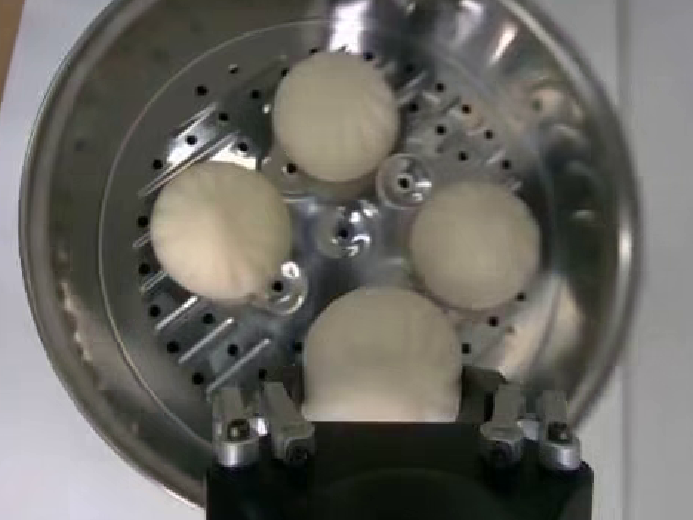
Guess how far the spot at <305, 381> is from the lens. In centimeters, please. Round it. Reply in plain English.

Around 22 centimetres.

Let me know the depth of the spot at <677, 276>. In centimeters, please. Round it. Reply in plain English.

It's about 47 centimetres away.

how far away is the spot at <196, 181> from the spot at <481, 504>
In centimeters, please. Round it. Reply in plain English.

They're about 19 centimetres apart.

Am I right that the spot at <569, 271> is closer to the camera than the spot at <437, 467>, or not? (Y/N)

N

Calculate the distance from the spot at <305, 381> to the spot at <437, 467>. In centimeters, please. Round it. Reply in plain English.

About 9 centimetres, straight-line.

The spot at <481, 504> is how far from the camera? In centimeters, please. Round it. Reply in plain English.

Looks like 12 centimetres.

